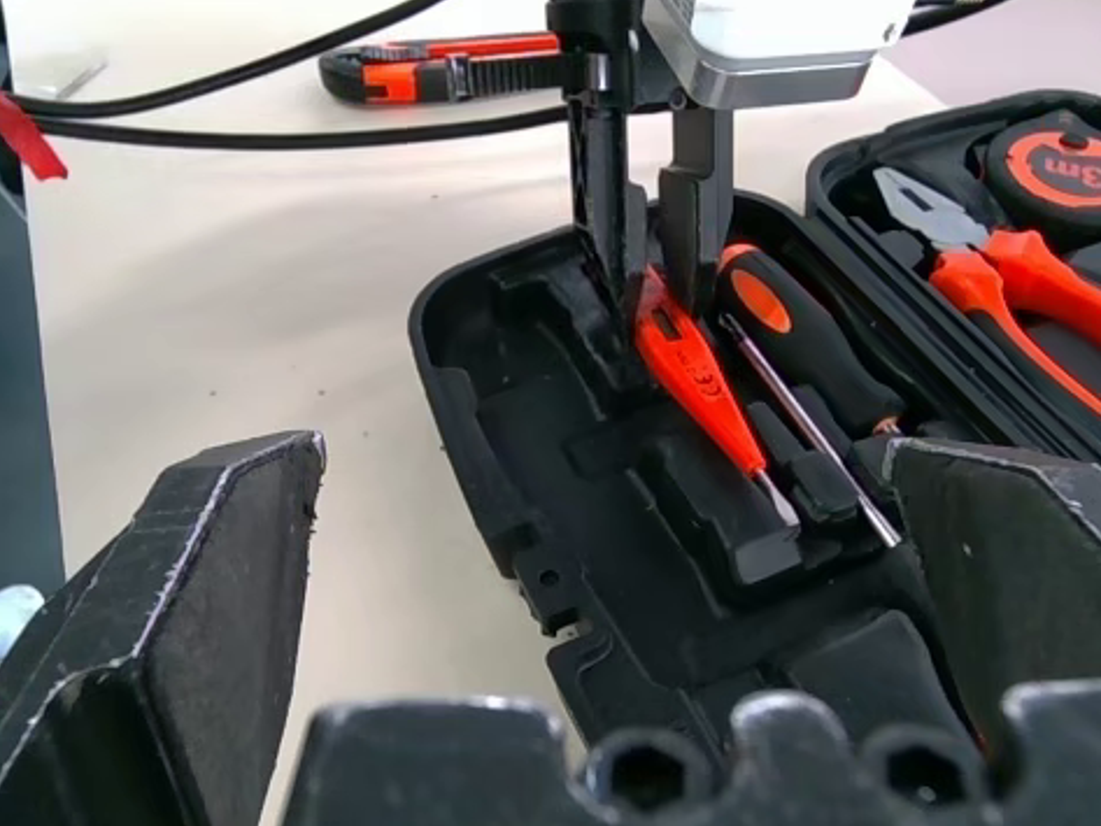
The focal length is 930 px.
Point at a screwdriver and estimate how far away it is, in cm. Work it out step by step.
Location: (759, 294)
Edges: (777, 369), (834, 320)
Span in the image = sqrt((834 - 777)**2 + (369 - 320)**2) = 75 px
Actual span ~ 2.3 cm
Distance = focal length * actual span / span in the image = 930 * 2.3 / 75 = 28.5 cm
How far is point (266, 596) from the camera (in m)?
0.082
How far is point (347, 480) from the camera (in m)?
0.281
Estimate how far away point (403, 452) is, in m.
0.287
